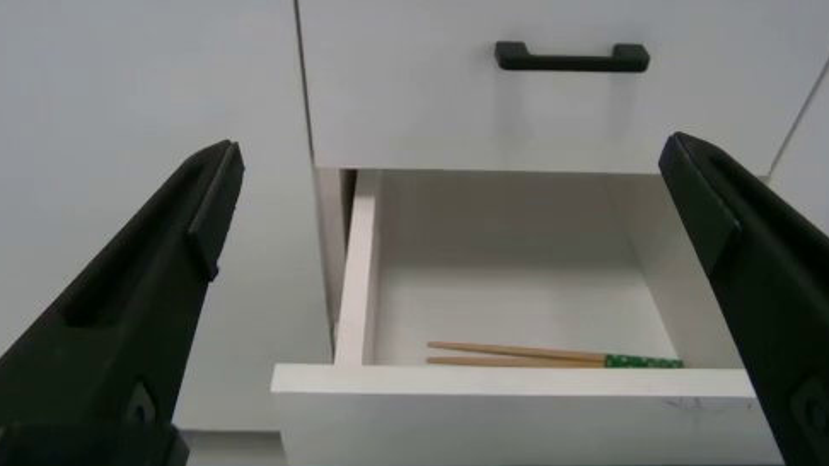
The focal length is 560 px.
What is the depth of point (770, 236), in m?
0.097
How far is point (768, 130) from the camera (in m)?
0.429
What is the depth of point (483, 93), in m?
0.402
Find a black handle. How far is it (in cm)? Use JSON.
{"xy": [630, 57], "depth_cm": 37.2}
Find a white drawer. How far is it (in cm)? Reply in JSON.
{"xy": [531, 260], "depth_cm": 60.0}
